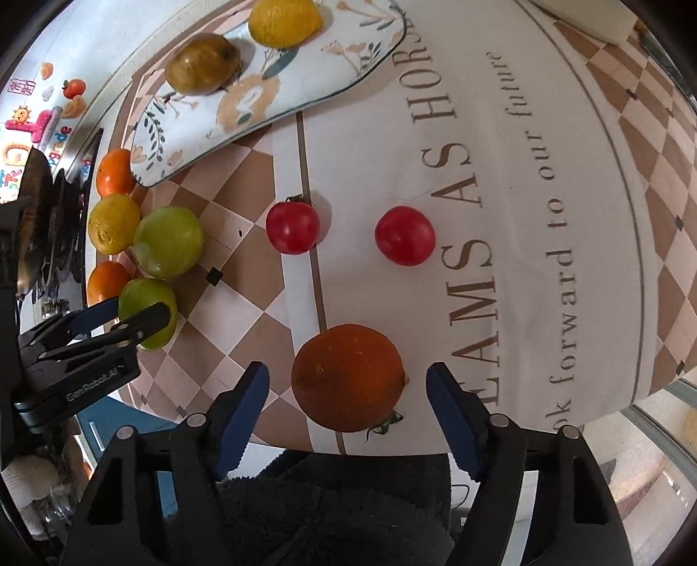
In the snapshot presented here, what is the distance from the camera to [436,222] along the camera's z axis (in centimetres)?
13.7

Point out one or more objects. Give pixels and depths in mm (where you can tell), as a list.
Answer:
- beige utensil holder [601,17]
- dark orange fruit [346,376]: 109 mm

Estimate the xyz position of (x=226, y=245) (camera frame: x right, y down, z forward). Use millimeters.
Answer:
(-87, -36, 177)

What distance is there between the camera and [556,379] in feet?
0.393

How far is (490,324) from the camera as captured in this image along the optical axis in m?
0.132

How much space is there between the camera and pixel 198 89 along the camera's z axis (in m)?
0.148

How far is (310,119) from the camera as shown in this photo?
0.153 m

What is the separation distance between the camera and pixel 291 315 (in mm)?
165

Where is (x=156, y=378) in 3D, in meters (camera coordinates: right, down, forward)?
(-0.198, 0.086, 0.219)

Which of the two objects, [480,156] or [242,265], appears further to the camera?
[242,265]

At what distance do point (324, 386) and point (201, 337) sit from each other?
134mm

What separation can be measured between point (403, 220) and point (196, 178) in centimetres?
17.7

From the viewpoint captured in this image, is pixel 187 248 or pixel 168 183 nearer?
pixel 187 248

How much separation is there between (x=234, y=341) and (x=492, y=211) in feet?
0.613

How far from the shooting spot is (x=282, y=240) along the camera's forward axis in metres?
0.141

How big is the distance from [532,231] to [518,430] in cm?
11.0

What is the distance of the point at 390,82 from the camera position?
0.136 m

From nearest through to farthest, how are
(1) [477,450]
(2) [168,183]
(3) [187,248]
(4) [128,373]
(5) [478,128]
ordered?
(1) [477,450], (4) [128,373], (5) [478,128], (3) [187,248], (2) [168,183]
